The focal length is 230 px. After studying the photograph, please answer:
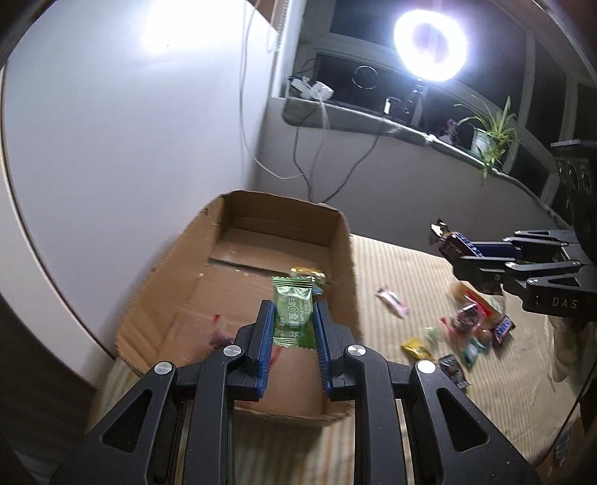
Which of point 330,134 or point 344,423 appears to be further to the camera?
point 330,134

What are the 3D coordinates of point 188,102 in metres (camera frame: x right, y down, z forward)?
(-0.129, -0.176, 0.216)

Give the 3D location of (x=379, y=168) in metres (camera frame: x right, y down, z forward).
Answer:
(0.247, -0.231, 0.608)

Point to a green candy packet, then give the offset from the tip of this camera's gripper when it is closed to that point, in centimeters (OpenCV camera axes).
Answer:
(292,312), offset (-0.1, 0.0, -1.1)

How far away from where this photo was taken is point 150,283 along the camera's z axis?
0.539 ft

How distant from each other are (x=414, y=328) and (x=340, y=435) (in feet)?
0.528

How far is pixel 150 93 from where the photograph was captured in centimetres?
14.7

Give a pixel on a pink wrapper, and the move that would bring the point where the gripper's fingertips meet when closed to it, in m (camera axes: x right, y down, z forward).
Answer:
[390,300], offset (0.123, 0.033, 0.139)

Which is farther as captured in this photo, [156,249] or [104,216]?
[156,249]

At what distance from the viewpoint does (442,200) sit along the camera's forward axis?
630 mm

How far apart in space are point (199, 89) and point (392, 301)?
371mm

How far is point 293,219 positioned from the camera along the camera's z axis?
0.325 m

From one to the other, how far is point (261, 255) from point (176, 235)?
0.121 metres

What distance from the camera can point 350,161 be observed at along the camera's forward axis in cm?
61.0

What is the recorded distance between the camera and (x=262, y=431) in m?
0.136

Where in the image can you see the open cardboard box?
[336, 228]

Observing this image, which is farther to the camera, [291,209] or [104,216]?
[291,209]

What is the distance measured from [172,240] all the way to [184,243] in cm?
7.7

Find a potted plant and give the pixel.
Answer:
(489, 131)

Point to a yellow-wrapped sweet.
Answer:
[310, 273]

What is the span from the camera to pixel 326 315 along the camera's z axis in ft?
0.339

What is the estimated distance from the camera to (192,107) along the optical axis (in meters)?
0.230

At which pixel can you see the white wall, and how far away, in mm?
(131, 131), 145 mm
